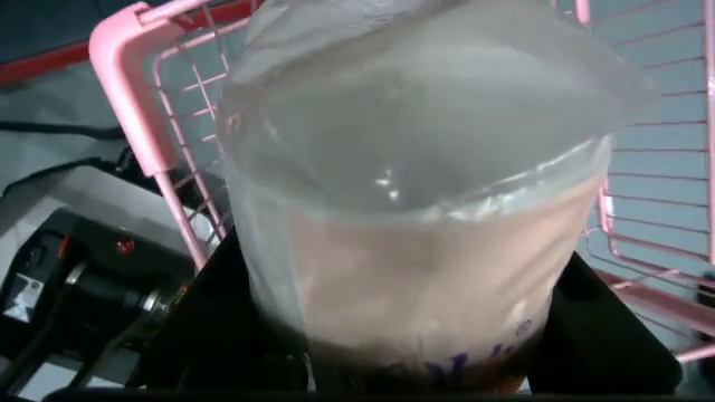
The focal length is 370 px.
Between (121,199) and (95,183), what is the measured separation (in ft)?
0.161

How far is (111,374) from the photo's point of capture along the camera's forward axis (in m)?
0.841

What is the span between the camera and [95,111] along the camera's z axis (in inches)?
33.04

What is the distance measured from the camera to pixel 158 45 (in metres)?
0.203

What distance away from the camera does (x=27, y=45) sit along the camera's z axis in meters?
0.711

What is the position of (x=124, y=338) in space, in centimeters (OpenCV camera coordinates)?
(-46.0, 27.5, 72.2)

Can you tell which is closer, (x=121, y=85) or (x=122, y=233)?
(x=121, y=85)

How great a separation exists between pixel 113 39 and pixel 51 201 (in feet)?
2.069

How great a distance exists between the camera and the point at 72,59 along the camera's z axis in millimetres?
762

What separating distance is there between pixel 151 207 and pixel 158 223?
3.4cm

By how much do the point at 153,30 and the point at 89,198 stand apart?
0.604 metres

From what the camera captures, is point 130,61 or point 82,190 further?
point 82,190

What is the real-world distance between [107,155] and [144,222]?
283mm

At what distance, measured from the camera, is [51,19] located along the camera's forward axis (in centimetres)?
70.0

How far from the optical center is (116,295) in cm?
73.9

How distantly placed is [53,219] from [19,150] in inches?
12.30

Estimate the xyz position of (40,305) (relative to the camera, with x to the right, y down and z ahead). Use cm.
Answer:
(-62.2, 20.7, 71.7)

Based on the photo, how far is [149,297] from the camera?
0.751m

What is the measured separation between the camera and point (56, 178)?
2.112 ft

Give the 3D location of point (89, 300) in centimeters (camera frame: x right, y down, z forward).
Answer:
(-53.6, 20.3, 73.1)

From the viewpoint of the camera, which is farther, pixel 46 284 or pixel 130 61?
pixel 46 284
